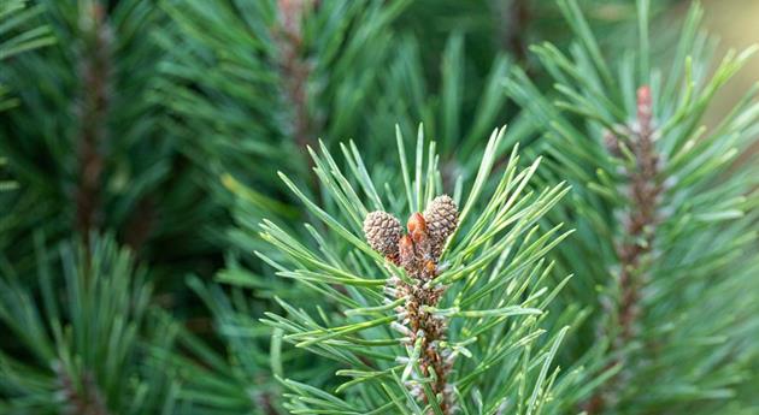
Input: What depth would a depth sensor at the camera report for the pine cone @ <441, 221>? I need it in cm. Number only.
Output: 40.0
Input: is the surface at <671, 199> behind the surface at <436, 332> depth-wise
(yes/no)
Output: Yes.
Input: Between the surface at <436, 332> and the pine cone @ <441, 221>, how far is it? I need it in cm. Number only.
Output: 3.7
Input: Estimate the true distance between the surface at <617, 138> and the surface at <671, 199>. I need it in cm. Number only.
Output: 3.5
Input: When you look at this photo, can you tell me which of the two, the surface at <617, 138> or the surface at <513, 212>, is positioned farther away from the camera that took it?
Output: surface at <617, 138>
